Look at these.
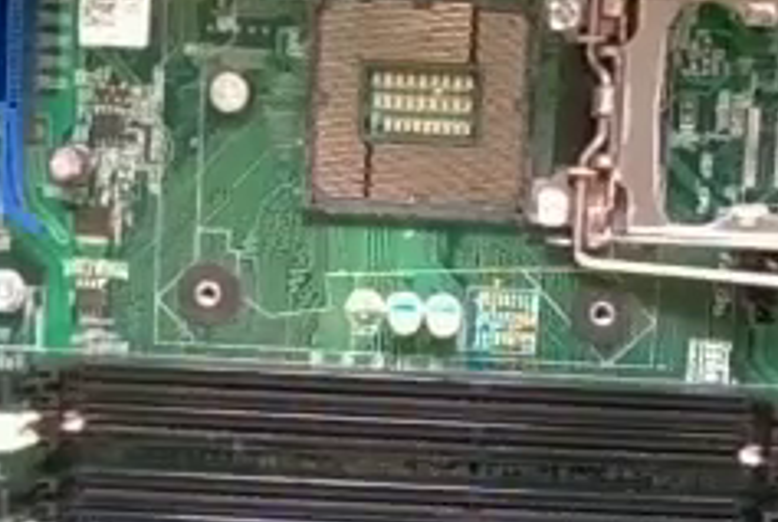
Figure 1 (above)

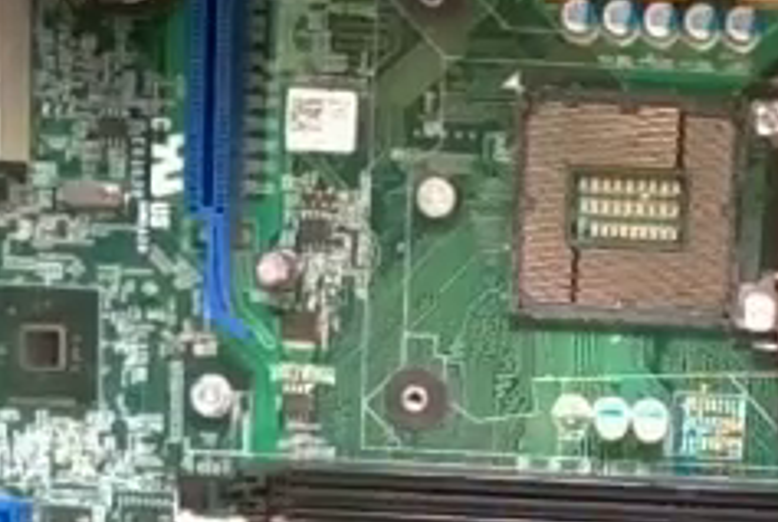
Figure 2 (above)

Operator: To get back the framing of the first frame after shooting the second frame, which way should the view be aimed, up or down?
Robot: Down.
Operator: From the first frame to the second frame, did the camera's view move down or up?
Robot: Up.
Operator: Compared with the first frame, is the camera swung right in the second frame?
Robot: No.
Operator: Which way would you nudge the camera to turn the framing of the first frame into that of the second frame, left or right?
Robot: Left.
